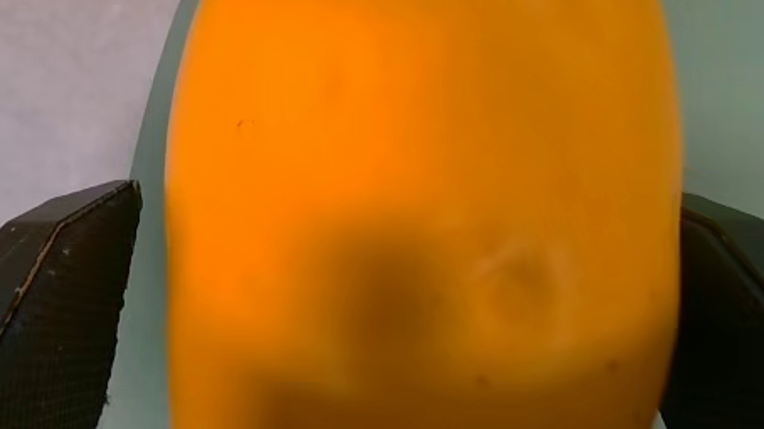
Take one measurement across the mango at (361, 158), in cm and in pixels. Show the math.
True size ≈ 6.1 cm
Opposite edges: (167, 158), (680, 158)
Size in the image = 680 - 167 = 513 px
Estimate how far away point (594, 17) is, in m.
0.073
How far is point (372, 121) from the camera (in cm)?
6.9
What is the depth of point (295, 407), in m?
0.067
